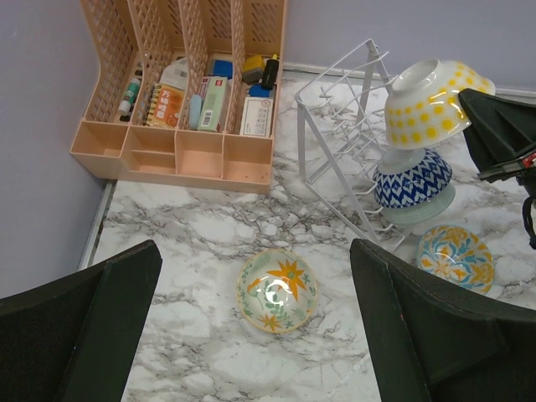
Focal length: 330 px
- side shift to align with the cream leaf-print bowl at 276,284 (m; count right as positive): 0.018
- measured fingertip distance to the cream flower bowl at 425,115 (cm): 27.9
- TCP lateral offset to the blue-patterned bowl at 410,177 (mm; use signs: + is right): 202
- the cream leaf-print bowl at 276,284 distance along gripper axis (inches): 6.3
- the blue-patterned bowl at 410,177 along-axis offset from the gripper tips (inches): 9.2
